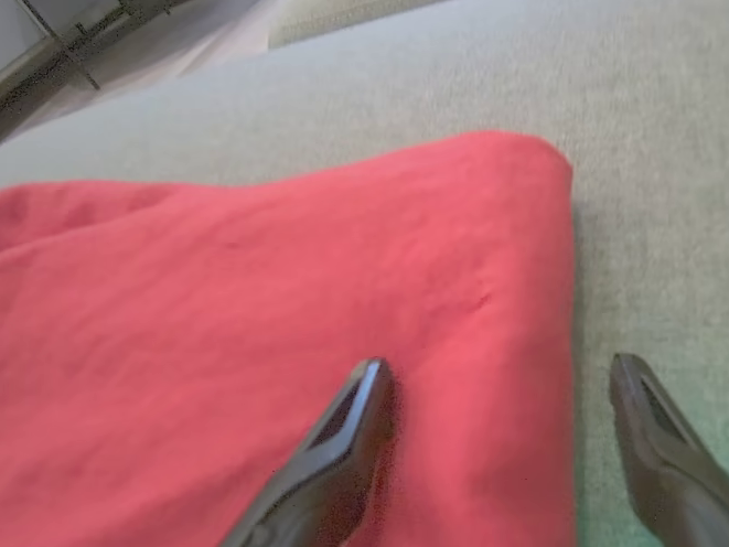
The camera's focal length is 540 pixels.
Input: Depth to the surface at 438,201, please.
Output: 124 mm
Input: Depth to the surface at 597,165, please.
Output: 149 mm
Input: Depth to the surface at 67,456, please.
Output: 127 mm
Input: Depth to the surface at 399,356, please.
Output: 105 mm
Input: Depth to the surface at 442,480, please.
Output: 82 mm
